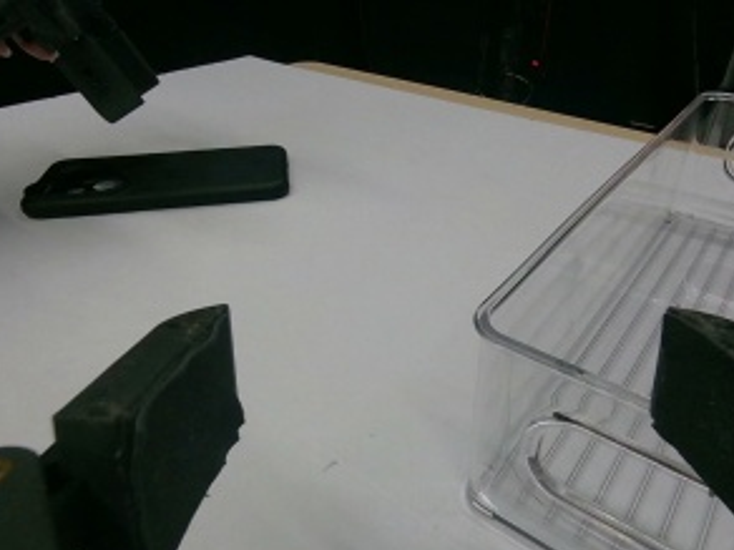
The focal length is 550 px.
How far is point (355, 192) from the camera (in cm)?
36.7
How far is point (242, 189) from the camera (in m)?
0.35
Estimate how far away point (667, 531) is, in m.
0.17
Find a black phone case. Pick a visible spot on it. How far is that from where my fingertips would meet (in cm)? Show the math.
Where the fingertips would meet: pixel (441, 332), depth ~ 11.2 cm
Black phone case: pixel (187, 179), depth ~ 36.0 cm
Forward = object depth - fingertip depth = 36.0 - 11.2 = 24.8 cm
Right of the fingertips ~ -14.9 cm
Down from the fingertips ~ -8.6 cm
Distance = sqrt(forward**2 + right**2 + down**2) = sqrt(24.8**2 + (-14.9)**2 + (-8.6)**2) = 30.2 cm
